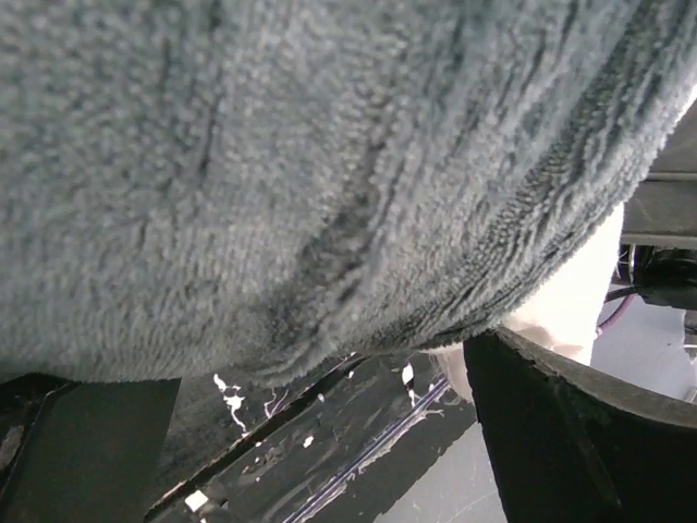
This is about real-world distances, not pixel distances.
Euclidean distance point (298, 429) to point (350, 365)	5.3cm
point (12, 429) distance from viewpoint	6.8cm
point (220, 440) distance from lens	26.3cm
